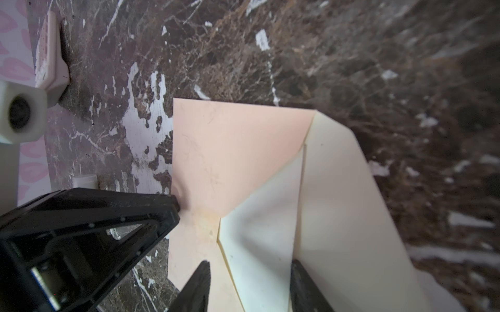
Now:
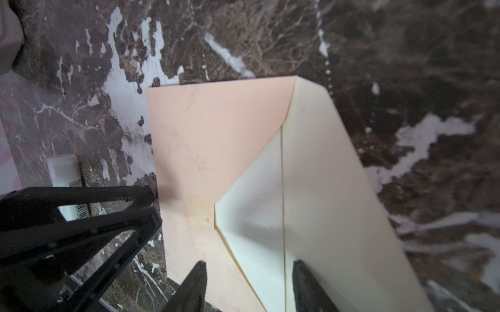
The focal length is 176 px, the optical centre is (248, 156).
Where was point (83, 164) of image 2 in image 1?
[101, 183]
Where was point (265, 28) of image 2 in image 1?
[235, 84]
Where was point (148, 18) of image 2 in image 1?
[156, 71]
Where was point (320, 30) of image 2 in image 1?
[273, 88]
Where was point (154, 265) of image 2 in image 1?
[150, 281]
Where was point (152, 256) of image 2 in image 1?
[149, 272]
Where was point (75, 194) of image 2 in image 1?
moved
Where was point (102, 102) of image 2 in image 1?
[120, 133]
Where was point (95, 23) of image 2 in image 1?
[120, 73]
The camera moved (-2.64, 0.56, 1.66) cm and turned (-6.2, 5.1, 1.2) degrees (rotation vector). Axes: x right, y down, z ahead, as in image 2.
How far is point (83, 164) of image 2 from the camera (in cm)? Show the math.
Same point in image 1: (101, 183)
Lens distortion: small
With the camera's turn undone = (101, 183) rotated by (6.2, -5.1, -1.2) degrees = (75, 169)
Parallax in x = 75 - 83 = -8 px, too small to triangulate
Depth ≈ 21.6 cm
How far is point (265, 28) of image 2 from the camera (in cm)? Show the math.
Same point in image 1: (235, 84)
Lens distortion: small, but non-square pixels can throw off triangulation
Depth ≈ 8.5 cm
